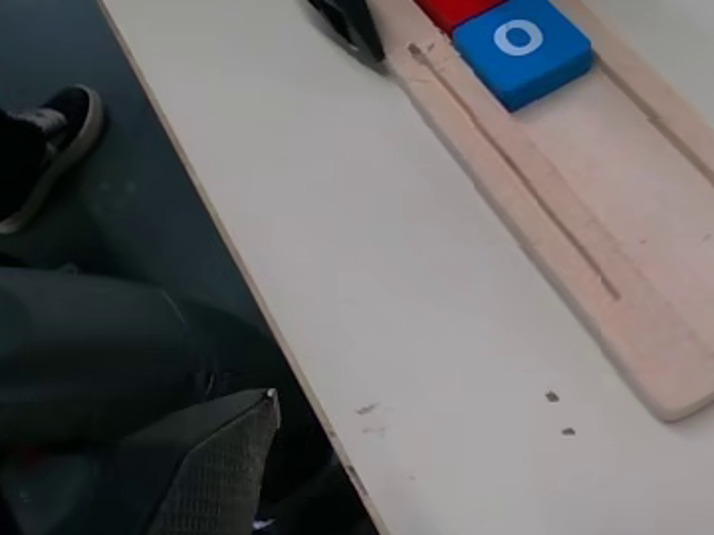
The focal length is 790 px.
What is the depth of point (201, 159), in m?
0.244
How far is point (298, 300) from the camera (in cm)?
21.7
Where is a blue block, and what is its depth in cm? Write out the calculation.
Location: (524, 48)
Endpoints: (477, 74), (572, 24)
Size in pixels = √((572 − 477)² + (74 − 24)²) = 107 px
True size ≈ 3.3 cm
Depth = focal length × true size / size in pixels = 790 × 3.3 / 107 = 24.4 cm
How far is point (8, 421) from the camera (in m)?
0.369
